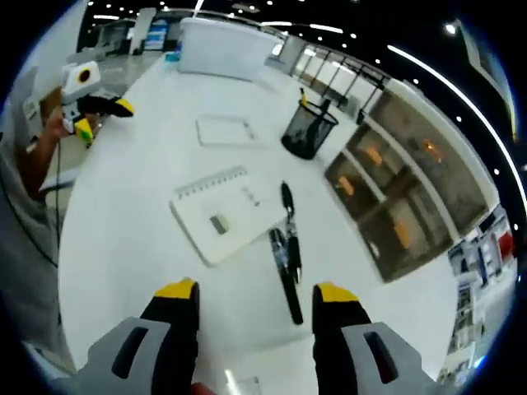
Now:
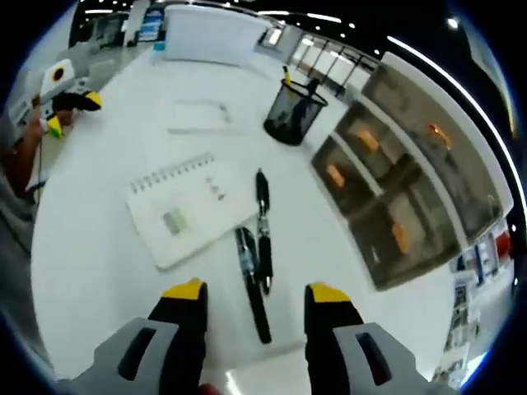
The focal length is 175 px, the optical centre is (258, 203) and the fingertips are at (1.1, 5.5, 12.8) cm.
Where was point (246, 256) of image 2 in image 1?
[281, 251]
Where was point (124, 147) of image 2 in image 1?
[159, 156]
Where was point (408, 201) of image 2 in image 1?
[408, 205]
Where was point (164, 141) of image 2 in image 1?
[197, 152]
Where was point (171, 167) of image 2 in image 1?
[210, 177]
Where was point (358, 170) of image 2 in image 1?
[365, 181]
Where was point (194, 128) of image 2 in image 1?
[222, 143]
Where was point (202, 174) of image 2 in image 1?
[238, 184]
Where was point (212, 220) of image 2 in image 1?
[252, 223]
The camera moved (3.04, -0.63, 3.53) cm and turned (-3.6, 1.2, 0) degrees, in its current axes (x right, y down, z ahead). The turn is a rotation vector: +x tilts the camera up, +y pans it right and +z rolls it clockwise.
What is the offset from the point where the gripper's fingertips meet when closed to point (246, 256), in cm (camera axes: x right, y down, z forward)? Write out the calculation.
Same point in image 1: (281, 251)
Lens distortion: small
Without the rotation = (281, 251) rotated by (3.6, -1.2, 0) degrees = (277, 239)
Parallax in x = 277 - 246 = 31 px
Pixels from centre = 277 - 258 = 19 px
Depth = (focal length * move right - pixels from centre * move ahead) / parallax = (175 * 3.04 - 19 * 3.53) / 31 = (532 - 67.07) / 31 = 464.93 / 31 = 15.0 cm
Right of the camera ~ -1.1 cm
Down from the camera ~ 4.7 cm
From the fingertips = (right, down, depth) - fingertips = (-1.1, 4.7, 15.0) - (1.1, 5.5, 12.8) = (-2.2, -0.8, 2.2) cm
Would the fingertips close on that exact spot? no
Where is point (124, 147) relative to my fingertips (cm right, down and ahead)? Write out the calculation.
Same point in image 1: (159, 156)
Lens distortion: too large to triangulate
Estimated depth ~ 16.9 cm
Right of the camera ~ -17.5 cm
Down from the camera ~ -7.3 cm
From the fingertips = (right, down, depth) - fingertips = (-17.5, -7.3, 16.9) - (1.1, 5.5, 12.8) = (-18.6, -12.8, 4.1) cm
Would the fingertips close on that exact spot? no
